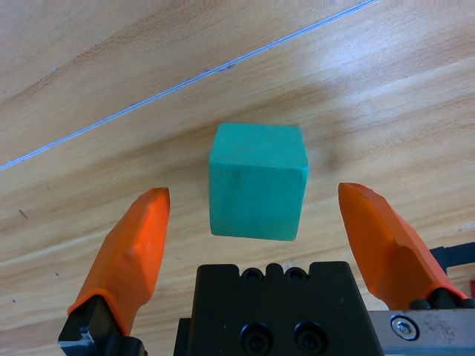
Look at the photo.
Q: How far should the jaws open to grab the green cube?
[A] 0.7 inches [B] 1.5 inches [C] 3.3 inches [D] 6.9 inches
A: B
